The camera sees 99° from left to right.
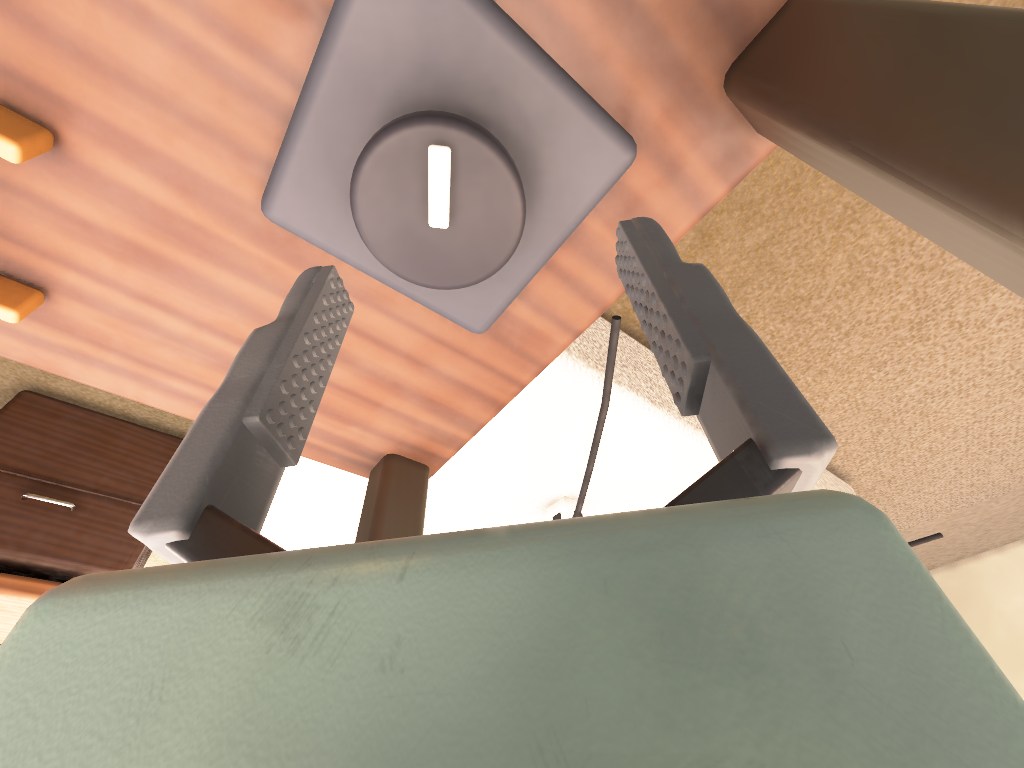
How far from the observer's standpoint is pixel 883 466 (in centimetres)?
185.0

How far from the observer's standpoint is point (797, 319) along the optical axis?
1286 mm

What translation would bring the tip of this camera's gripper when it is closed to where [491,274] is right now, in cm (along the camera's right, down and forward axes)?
(0.1, -1.4, 6.5)

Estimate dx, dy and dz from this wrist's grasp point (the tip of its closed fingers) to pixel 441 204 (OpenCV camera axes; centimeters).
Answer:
(-1.7, -3.4, 3.8)

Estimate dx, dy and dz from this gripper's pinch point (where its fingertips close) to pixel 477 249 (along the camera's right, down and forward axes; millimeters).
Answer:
(-5, -22, 56)

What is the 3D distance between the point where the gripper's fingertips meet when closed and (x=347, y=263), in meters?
0.12

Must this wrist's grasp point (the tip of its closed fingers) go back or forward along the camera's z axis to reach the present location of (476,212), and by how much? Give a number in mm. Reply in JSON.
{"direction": "forward", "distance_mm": 45}

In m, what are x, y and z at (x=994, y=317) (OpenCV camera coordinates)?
(1.445, -0.199, 1.317)

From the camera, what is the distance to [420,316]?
0.26m

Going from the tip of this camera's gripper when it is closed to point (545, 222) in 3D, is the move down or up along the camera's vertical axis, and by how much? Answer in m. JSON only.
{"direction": "up", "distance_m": 0.044}

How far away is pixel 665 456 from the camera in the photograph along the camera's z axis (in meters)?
1.15

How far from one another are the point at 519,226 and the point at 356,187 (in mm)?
64

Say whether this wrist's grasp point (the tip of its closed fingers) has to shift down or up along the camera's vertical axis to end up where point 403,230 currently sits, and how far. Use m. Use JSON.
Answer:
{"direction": "up", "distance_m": 0.028}

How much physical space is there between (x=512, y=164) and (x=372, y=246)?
2.58 inches

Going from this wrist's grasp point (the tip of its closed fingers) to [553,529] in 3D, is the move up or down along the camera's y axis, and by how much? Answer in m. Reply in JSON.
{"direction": "down", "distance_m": 0.049}

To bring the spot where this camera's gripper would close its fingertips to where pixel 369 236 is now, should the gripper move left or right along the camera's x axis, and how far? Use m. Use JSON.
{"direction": "left", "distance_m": 0.048}

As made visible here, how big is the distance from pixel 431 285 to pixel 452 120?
66 millimetres

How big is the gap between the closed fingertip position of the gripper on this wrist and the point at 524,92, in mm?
95

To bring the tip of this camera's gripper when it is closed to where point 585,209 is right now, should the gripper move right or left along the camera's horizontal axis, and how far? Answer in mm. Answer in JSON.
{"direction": "right", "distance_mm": 45}

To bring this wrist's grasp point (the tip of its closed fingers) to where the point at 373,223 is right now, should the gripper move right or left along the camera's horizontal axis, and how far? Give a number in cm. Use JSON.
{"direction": "left", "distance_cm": 4.5}
